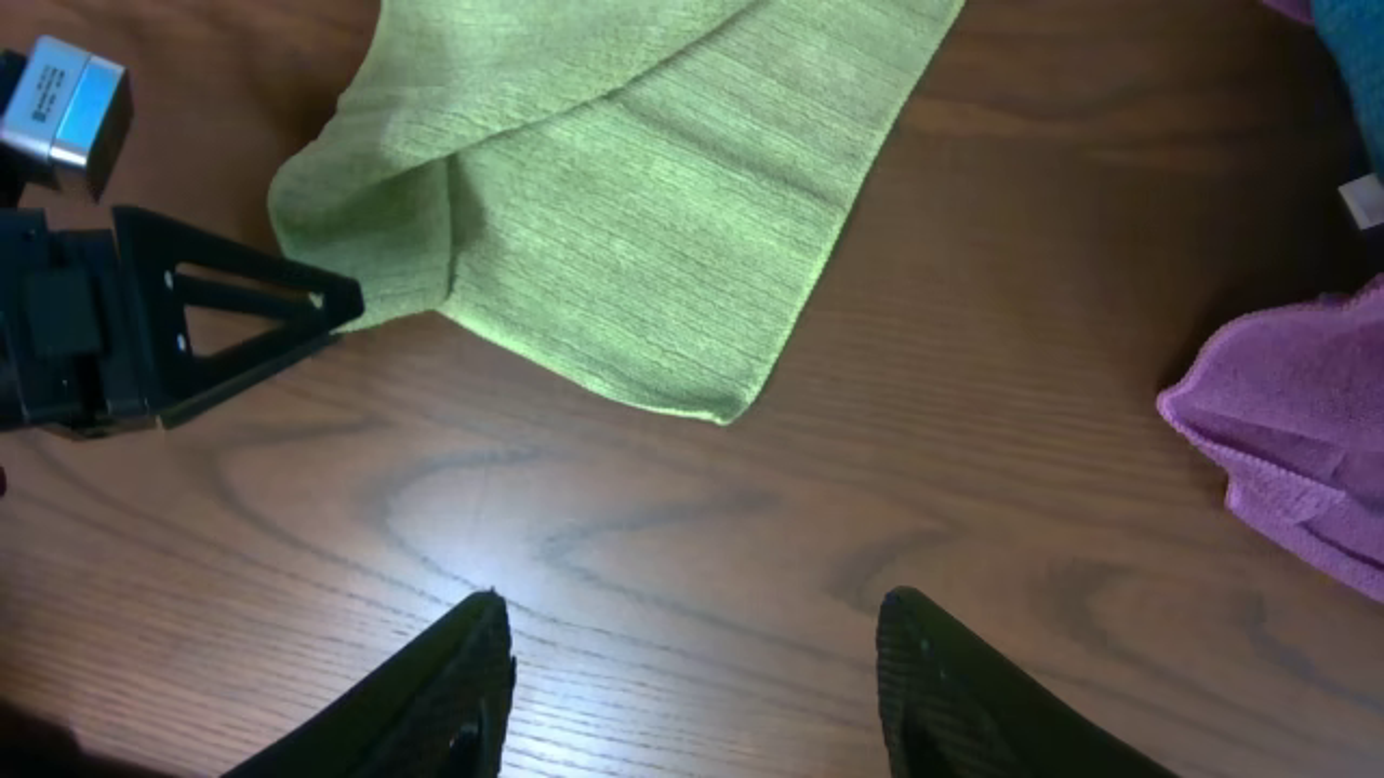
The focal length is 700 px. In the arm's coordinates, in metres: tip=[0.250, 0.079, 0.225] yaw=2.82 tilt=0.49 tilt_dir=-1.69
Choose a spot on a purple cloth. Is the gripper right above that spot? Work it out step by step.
Purple cloth: pixel (1276, 403)
Spot straight below the gripper: (742, 488)
Gap right in the picture ≈ 0.213 m
Gap up in the picture ≈ 0.039 m
Picture right, in the arm's axes = (cos(yaw), sin(yaw)) = (cos(2.82), sin(2.82)) = (-0.949, 0.316)
Picture up, in the arm's axes = (-sin(yaw), cos(yaw)) = (-0.316, -0.949)
Move = gap right * picture right + gap up * picture up = 0.213 * (-0.949, 0.316) + 0.039 * (-0.316, -0.949) = (-0.214, 0.030) m
Target = tip + move = (0.250, 0.079) + (-0.214, 0.030) = (0.036, 0.109) m
Length of the move = sqrt((-0.214)^2 + 0.030^2) = 0.216 m
Lined up (within 0.02 m)? 0.216 >= 0.02, so no
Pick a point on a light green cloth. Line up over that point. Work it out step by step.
Light green cloth: pixel (578, 173)
Spot straight below the gripper: (742, 488)
Gap right in the picture ≈ -0.080 m
Gap up in the picture ≈ 0.151 m
Picture right, in the arm's axes = (cos(yaw), sin(yaw)) = (cos(2.82), sin(2.82)) = (-0.949, 0.316)
Picture up, in the arm's axes = (-sin(yaw), cos(yaw)) = (-0.316, -0.949)
Move = gap right * picture right + gap up * picture up = -0.080 * (-0.949, 0.316) + 0.151 * (-0.316, -0.949) = (0.028, -0.169) m
Target = tip + move = (0.250, 0.079) + (0.028, -0.169) = (0.278, -0.090) m
Length of the move = sqrt(0.028^2 + (-0.169)^2) = 0.171 m
Lined up before moving (within 0.02 m)? 0.171 >= 0.02, so no
